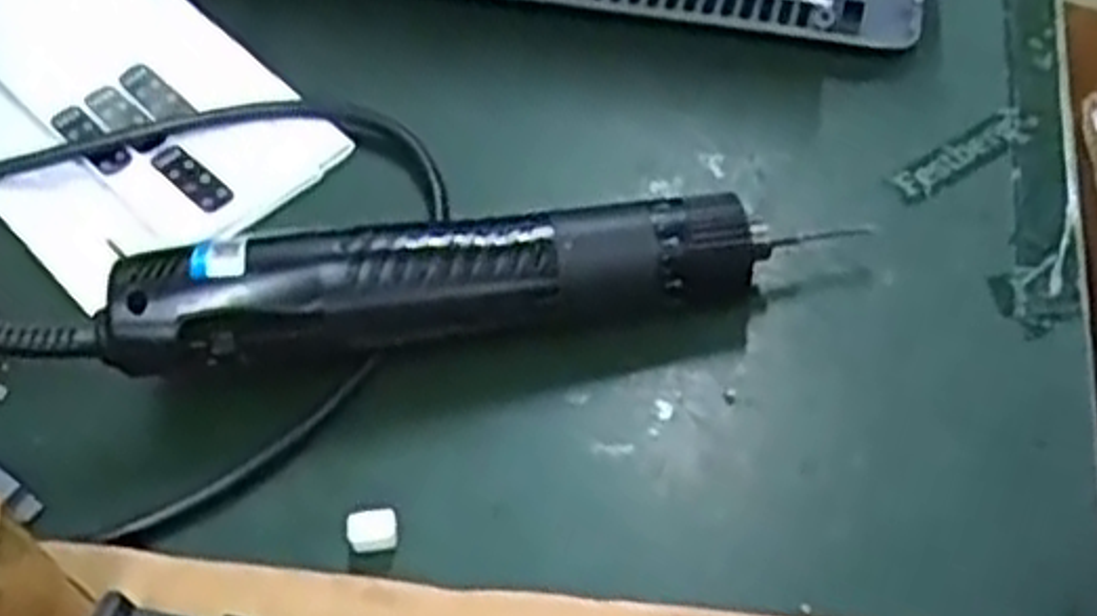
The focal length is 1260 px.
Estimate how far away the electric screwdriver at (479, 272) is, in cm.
39.4
